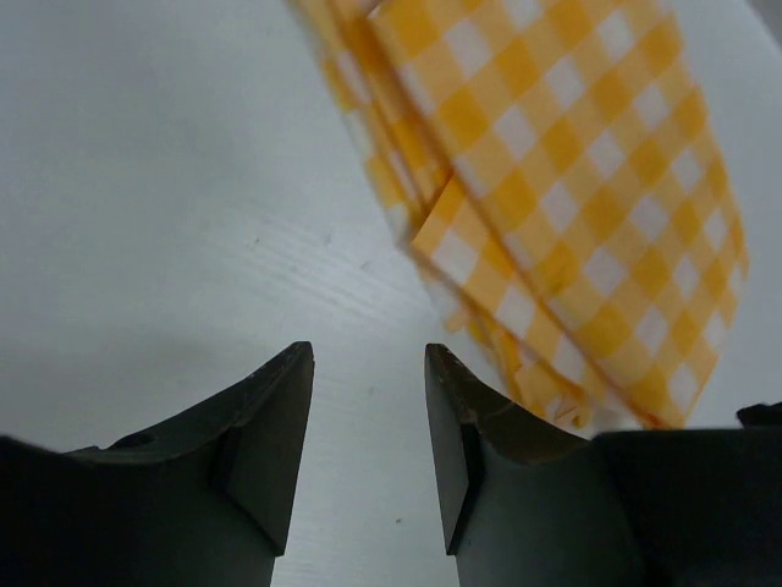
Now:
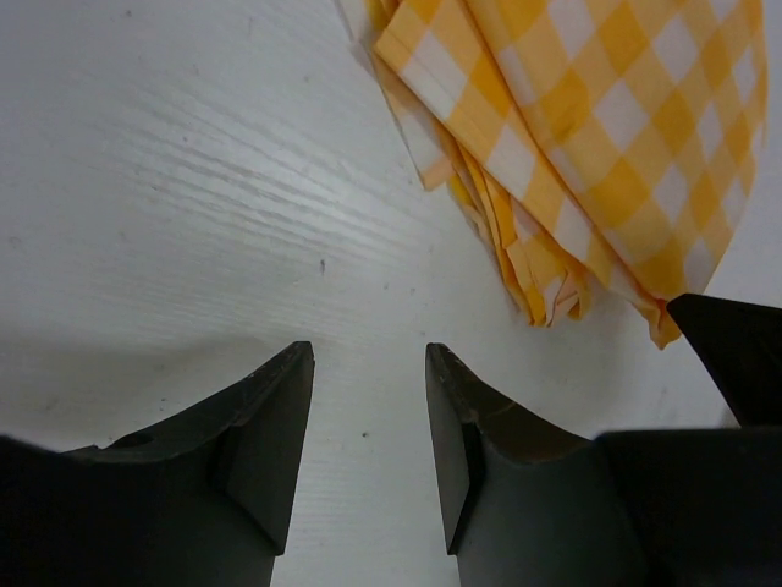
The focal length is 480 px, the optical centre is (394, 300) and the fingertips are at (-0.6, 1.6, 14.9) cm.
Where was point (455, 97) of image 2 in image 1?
[470, 269]
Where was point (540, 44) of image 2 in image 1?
[535, 226]
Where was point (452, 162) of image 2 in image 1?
[469, 313]
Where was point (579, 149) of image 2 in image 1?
[571, 298]
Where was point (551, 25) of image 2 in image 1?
[543, 212]
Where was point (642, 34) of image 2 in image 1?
[618, 210]
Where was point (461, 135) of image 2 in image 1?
[475, 295]
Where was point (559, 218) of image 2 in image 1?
[556, 351]
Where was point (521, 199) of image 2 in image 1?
[524, 338]
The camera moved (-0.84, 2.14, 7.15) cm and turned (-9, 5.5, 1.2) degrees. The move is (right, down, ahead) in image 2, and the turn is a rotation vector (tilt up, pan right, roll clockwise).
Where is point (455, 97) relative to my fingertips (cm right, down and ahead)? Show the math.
Same point in image 1: (470, 269)
Lens distortion: small
Corrected for the turn = (470, 269) rotated by (9, -5.5, -1.2) degrees = (423, 191)
Parallax in y = 191 - 97 = 94 px
Pixels from centre = 191 - 300 = -109 px
Depth = (focal length * move down - pixels from centre * move ahead) / parallax = (480 * 2.14 - (-109) * 7.15) / 94 = (1027.2 - (-779.35)) / 94 = 1806.55 / 94 = 19.2 cm
Right of the camera = (x - centre x) * depth / focal length = (455 - 394) * 19.2 / 480 = 2.4 cm
Down from the camera = (y - centre y) * depth / focal length = (97 - 300) * 19.2 / 480 = -8.1 cm
From the fingertips = (right, down, depth) - fingertips = (2.4, -8.1, 19.2) - (-0.6, 1.6, 14.9) = (3.0, -9.7, 4.3) cm
Between the fingers? no
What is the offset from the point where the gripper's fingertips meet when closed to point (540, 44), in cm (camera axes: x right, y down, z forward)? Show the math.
Same point in image 1: (535, 226)
Lens distortion: small
Corrected for the turn = (535, 226) rotated by (9, -5.5, -1.2) degrees = (488, 146)
Parallax in y = 146 - 44 = 102 px
Pixels from centre = 146 - 300 = -154 px
Depth = (focal length * move down - pixels from centre * move ahead) / parallax = (480 * 2.14 - (-154) * 7.15) / 102 = (1027.2 - (-1101.1)) / 102 = 2128.3 / 102 = 20.9 cm
Right of the camera ≈ 6.5 cm
Down from the camera ≈ -11.3 cm
From the fingertips = (right, down, depth) - fingertips = (6.5, -11.3, 20.9) - (-0.6, 1.6, 14.9) = (7.1, -12.9, 6.0) cm
Between the fingers? no
